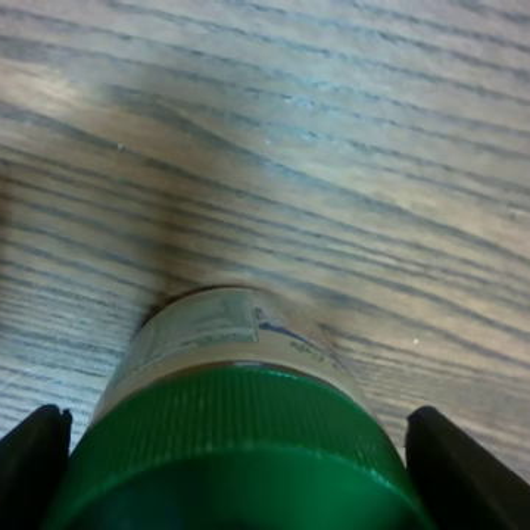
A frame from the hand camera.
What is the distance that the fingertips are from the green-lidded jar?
3.3 cm
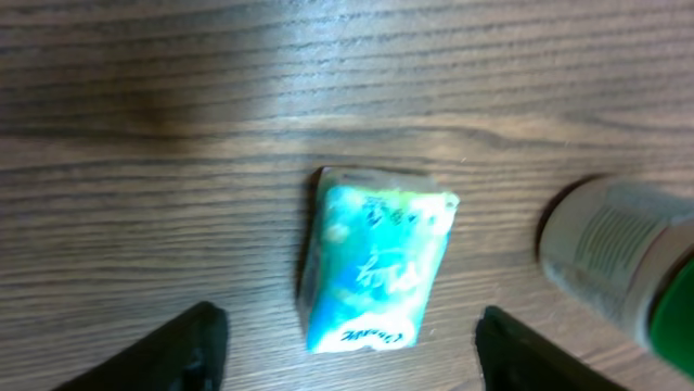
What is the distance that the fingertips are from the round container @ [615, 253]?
12.8 cm
